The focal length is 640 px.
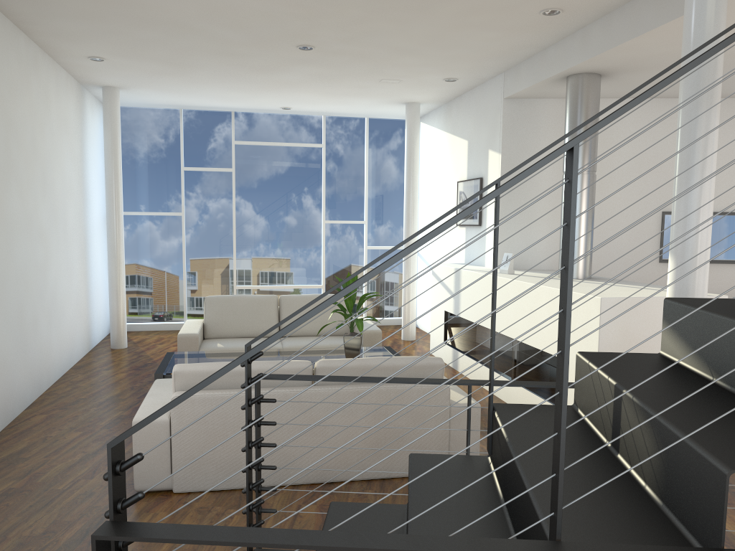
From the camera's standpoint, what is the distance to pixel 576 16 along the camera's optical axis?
12.0 feet

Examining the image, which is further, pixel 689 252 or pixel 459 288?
pixel 459 288

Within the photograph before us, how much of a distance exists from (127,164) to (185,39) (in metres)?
2.94

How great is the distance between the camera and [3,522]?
2.54 meters

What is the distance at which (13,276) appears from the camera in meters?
3.88

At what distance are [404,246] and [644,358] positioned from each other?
477cm

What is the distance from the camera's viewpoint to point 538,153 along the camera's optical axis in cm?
179

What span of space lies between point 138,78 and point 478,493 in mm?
4939

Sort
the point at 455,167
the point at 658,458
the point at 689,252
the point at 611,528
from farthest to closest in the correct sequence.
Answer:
the point at 455,167, the point at 689,252, the point at 658,458, the point at 611,528

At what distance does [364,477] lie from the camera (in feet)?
9.79

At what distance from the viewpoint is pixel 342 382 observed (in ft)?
9.84

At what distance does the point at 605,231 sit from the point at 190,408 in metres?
3.68

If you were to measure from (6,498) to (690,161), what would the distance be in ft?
10.4

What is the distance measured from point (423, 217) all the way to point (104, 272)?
3.46 m

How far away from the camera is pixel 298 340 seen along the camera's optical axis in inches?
207

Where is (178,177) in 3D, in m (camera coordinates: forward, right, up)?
(6.94, -2.06, 1.25)

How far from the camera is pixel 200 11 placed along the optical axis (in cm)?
365

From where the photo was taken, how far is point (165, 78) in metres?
5.39

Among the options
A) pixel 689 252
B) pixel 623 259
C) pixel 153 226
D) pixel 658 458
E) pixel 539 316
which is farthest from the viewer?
pixel 153 226

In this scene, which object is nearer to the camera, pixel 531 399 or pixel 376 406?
pixel 376 406

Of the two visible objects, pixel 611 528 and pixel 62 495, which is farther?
pixel 62 495

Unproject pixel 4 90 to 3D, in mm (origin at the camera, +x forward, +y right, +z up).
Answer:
(3756, -2142, 1189)

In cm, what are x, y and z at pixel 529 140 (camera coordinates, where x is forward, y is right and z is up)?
(507, 129, 121)
